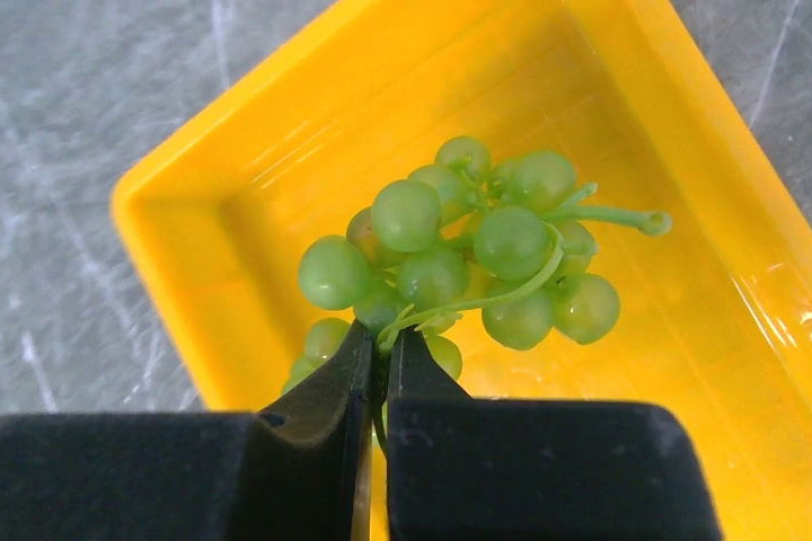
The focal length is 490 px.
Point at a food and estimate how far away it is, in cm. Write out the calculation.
Pixel: (505, 269)
Edge pixels: (373, 202), (604, 334)
Size in pixels = sqrt((604 - 373)^2 + (334 - 202)^2) = 266 px
Physical size: about 6.9 cm
Distance = focal length * physical size / size in pixels = 490 * 6.9 / 266 = 12.7 cm
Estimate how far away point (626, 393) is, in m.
0.234
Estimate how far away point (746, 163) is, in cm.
16.2
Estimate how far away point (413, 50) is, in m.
0.234
